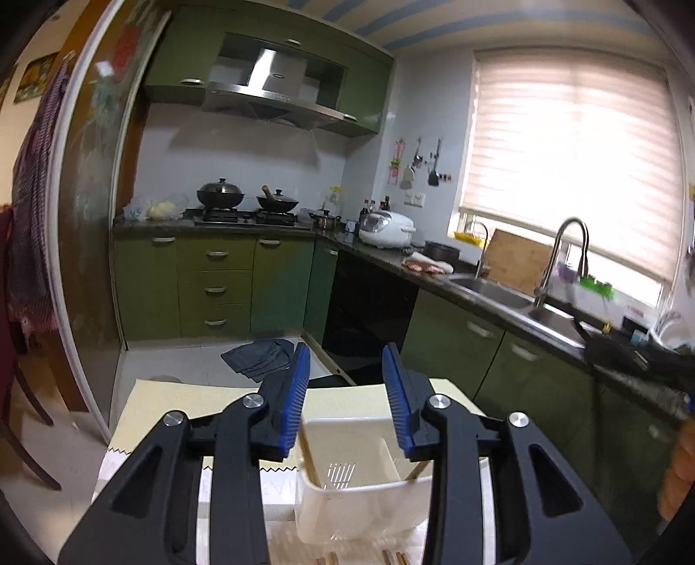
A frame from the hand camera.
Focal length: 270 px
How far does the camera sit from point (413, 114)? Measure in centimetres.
Approximately 166.4 cm.
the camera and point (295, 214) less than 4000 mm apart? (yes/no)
Yes
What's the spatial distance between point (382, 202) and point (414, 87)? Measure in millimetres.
Somewhere around 1005 mm.
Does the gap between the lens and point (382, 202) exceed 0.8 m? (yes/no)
Yes
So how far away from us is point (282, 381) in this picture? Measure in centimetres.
About 8.6 cm.
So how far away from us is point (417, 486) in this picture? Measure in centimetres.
It's about 13.5 cm away.
